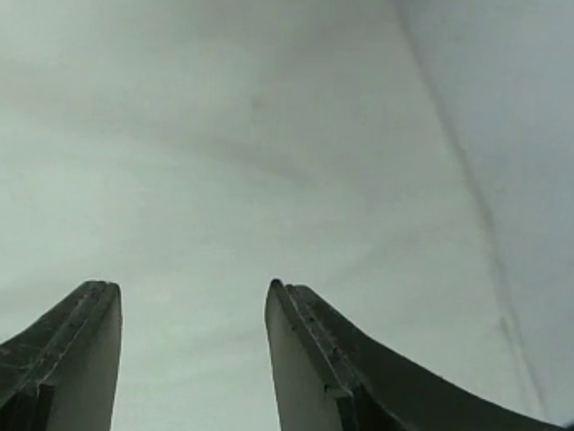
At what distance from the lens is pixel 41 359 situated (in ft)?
0.298

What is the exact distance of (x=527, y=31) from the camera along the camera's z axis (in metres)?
0.213

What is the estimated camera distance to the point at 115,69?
0.202 m

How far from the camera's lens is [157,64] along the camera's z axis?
0.203 metres

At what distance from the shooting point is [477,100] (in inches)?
8.72

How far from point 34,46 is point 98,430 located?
0.413 ft

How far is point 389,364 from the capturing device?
96 mm

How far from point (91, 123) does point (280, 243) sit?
0.077 meters

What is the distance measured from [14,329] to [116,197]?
6.9 centimetres

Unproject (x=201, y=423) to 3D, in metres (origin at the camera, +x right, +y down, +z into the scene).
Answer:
(-0.035, 0.085, 0.269)

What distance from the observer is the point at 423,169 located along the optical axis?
230 mm

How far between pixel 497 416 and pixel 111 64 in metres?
0.163

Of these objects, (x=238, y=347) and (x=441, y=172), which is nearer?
(x=441, y=172)

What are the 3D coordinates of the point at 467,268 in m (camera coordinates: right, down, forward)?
(0.064, 0.019, 0.249)

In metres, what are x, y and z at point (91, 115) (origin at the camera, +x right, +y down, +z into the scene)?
(-0.063, -0.032, 0.208)

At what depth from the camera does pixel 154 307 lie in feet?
0.795

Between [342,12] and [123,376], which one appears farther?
[123,376]

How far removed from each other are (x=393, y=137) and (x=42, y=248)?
12.6cm

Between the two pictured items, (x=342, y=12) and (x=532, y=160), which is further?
(x=532, y=160)

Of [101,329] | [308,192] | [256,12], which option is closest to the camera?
[101,329]

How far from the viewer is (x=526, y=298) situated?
25.8 centimetres

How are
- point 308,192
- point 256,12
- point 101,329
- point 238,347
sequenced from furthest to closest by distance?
point 238,347
point 308,192
point 256,12
point 101,329

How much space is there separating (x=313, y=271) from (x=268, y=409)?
0.215 feet
